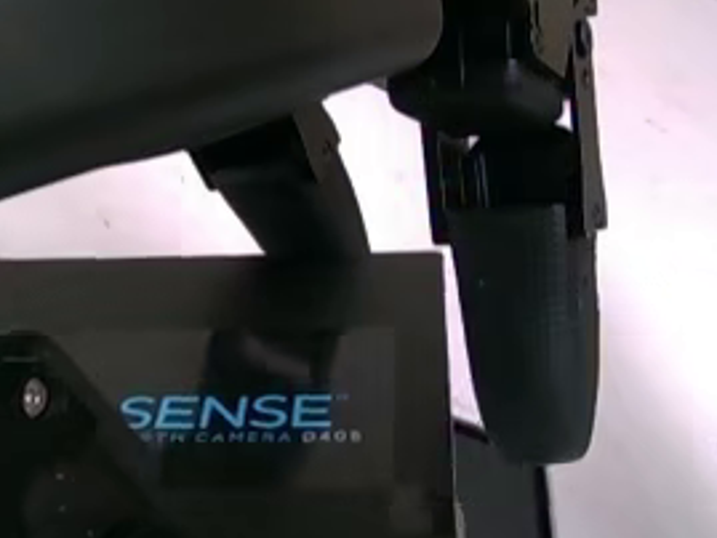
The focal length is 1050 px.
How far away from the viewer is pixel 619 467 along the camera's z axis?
0.286 m

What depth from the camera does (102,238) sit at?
26.7cm

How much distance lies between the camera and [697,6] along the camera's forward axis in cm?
56.5

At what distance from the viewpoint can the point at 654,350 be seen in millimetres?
331

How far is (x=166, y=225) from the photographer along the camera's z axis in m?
0.280

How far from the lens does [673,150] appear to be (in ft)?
1.416

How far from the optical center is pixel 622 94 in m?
0.445

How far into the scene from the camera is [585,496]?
0.897 feet
